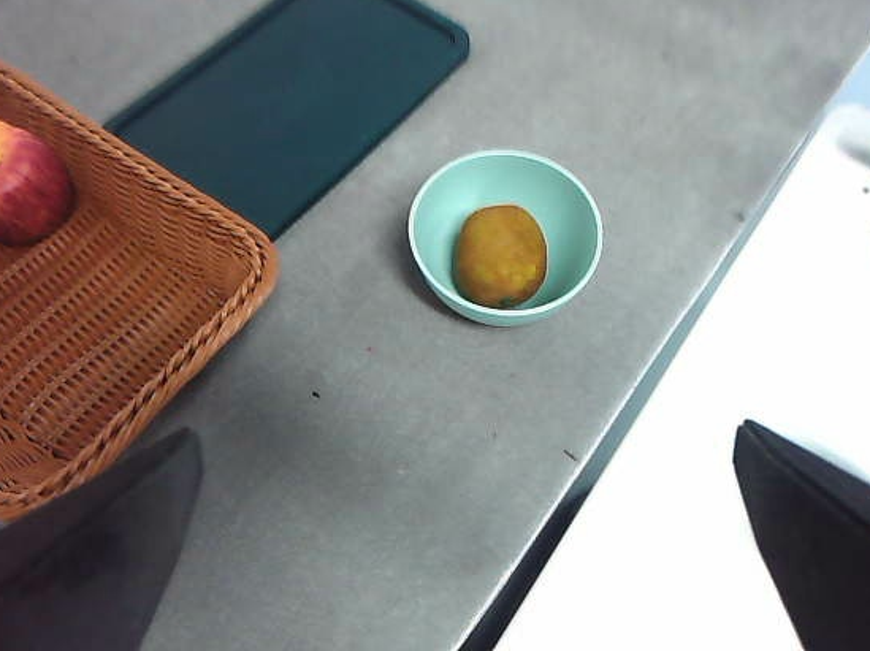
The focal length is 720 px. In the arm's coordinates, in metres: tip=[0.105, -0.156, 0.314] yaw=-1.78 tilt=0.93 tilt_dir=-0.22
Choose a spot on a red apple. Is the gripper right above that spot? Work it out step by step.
Red apple: at (10, 179)
Where the gripper would land: (472, 640)
Error right in the image ≈ -0.271 m
Error up in the image ≈ 0.237 m
Image right, in the arm's axes = (cos(yaw), sin(yaw)) = (cos(-1.78), sin(-1.78)) = (-0.208, -0.978)
Image up, in the arm's axes = (-sin(yaw), cos(yaw)) = (0.978, -0.208)
Move = error right × image right + error up × image up = -0.271 × (-0.208, -0.978) + 0.237 × (0.978, -0.208) = (0.288, 0.216) m
Goal = tip + move = (0.105, -0.156) + (0.288, 0.216) = (0.393, 0.060) m
Distance to move = √(0.288² + 0.216²) = 0.360 m
Lined up (within 0.02 m)? 0.360 ≥ 0.02, so no
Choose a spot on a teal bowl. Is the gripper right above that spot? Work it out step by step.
Teal bowl: at (496, 176)
Where the gripper would land: (472, 640)
Error right in the image ≈ 0.019 m
Error up in the image ≈ 0.273 m
Image right, in the arm's axes = (cos(yaw), sin(yaw)) = (cos(-1.78), sin(-1.78)) = (-0.208, -0.978)
Image up, in the arm's axes = (-sin(yaw), cos(yaw)) = (0.978, -0.208)
Move = error right × image right + error up × image up = 0.019 × (-0.208, -0.978) + 0.273 × (0.978, -0.208) = (0.263, -0.075) m
Goal = tip + move = (0.105, -0.156) + (0.263, -0.075) = (0.368, -0.231) m
Distance to move = √(0.263² + (-0.075)²) = 0.273 m
Lined up (within 0.02 m)? 0.273 ≥ 0.02, so no
